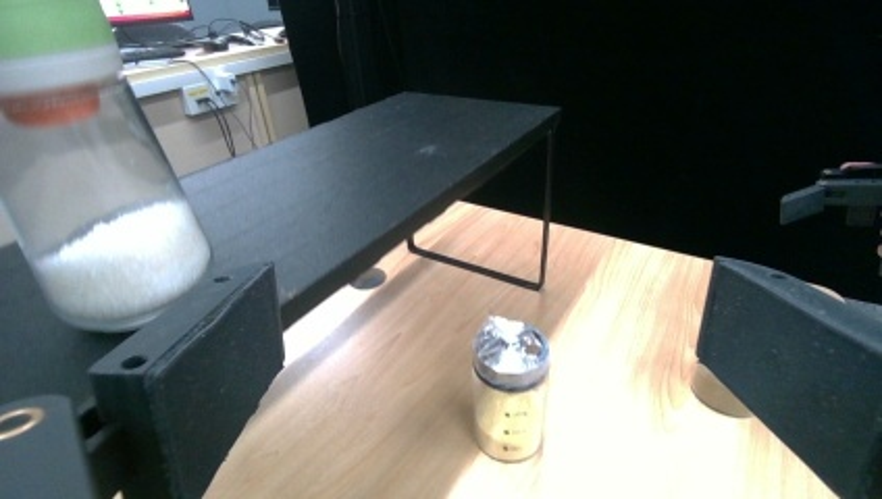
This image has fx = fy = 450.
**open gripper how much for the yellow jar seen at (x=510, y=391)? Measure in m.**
That'd be about 0.052 metres.

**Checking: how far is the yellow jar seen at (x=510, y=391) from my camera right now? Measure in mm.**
334 millimetres, roughly.

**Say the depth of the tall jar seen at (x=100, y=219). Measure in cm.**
Maybe 17.2 centimetres.

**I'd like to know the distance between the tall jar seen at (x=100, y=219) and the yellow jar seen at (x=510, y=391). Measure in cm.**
Around 27.0 centimetres.

